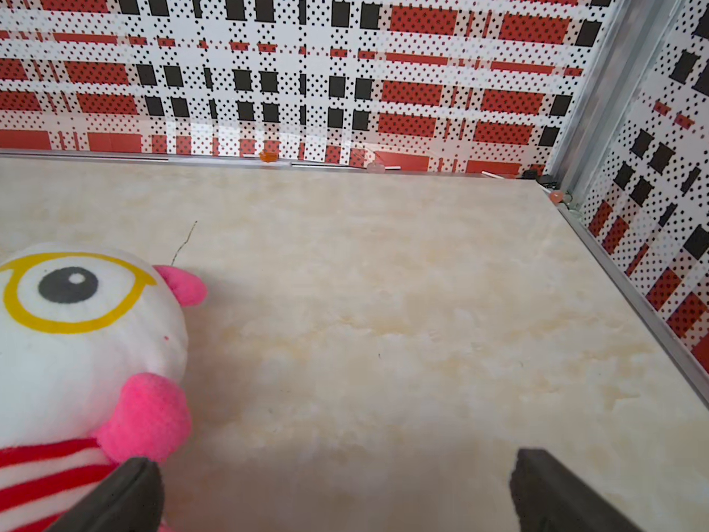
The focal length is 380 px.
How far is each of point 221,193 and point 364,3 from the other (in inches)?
9.36

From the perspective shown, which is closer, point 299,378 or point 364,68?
point 299,378

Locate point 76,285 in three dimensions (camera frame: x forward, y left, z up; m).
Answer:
(0.158, 0.121, -0.008)

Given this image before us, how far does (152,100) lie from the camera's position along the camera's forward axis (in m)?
0.449

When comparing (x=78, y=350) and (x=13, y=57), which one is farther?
(x=13, y=57)

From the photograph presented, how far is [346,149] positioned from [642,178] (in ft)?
1.042

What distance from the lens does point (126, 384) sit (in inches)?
5.61

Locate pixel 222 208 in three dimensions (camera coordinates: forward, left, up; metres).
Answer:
(0.372, 0.133, 0.054)

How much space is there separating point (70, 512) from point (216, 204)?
1.100ft

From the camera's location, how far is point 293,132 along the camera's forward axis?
18.80 inches

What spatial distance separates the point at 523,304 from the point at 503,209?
13.5 centimetres

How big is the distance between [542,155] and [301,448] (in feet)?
1.471

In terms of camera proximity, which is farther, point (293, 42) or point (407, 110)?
point (407, 110)

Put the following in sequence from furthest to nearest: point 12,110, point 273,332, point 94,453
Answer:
point 12,110, point 273,332, point 94,453

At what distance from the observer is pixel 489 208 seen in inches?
16.23

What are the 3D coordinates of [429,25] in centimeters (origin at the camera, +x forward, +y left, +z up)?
(41.3, -7.9, 23.9)

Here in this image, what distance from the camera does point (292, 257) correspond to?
12.81 inches

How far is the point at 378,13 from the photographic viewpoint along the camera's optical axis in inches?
15.94

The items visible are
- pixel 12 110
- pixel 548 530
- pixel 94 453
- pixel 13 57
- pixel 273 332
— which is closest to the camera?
pixel 548 530

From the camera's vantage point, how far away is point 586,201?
1.566 feet

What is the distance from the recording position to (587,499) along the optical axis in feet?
0.254

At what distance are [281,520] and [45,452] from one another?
0.104 metres

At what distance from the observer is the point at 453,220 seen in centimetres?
38.9
